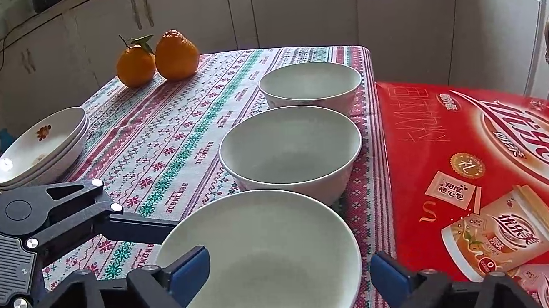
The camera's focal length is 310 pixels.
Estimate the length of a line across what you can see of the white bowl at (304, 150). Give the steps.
True span ≈ 10.6 cm
Edge pixels: (223, 138), (353, 161)
Span in pixels = √((353 − 223)² + (161 − 138)²) = 132 px
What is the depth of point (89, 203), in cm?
17.0
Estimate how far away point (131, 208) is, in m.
0.274
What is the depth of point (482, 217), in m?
0.235
